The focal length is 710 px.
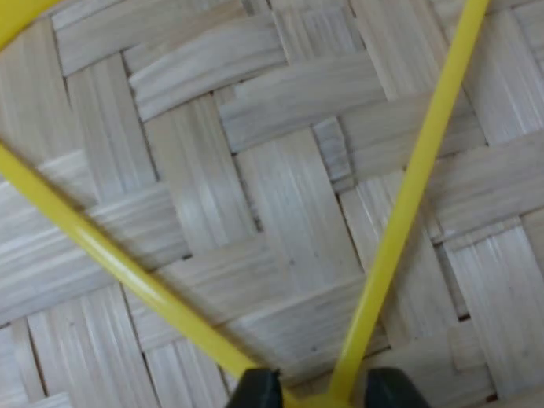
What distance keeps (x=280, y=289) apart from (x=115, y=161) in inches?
1.62

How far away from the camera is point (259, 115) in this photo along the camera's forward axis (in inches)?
5.54

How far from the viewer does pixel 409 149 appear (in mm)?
137

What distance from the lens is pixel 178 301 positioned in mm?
137

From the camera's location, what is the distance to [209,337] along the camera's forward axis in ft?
0.443

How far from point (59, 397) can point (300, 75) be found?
0.077 m

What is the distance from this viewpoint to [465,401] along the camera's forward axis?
132 millimetres

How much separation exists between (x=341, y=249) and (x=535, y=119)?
0.045 metres

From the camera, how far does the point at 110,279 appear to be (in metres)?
0.138

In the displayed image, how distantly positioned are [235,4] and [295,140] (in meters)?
0.030

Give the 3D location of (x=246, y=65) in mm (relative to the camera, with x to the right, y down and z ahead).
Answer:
(-5, -27, 142)

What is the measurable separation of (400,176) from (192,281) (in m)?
0.045

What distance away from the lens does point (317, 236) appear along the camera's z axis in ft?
0.449

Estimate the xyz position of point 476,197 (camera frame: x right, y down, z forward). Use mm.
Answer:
(39, -1, 135)

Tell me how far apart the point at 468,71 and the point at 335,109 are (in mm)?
27

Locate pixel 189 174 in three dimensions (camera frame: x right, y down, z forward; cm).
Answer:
(-1.6, -0.6, 14.1)

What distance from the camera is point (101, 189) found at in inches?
5.59

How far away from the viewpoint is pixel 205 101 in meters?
0.142
